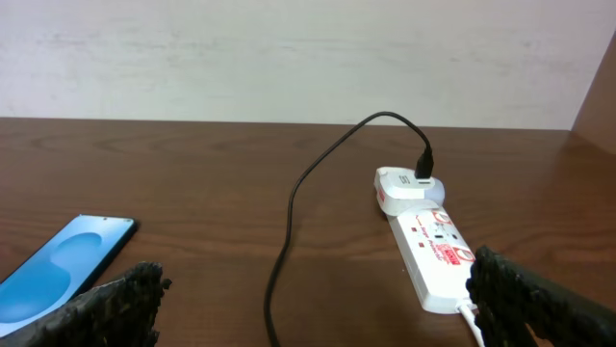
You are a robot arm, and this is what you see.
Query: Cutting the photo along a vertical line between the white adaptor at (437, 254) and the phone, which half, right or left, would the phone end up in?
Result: left
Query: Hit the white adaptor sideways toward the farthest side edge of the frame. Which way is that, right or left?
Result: left
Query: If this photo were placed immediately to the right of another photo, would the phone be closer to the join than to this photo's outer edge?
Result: yes
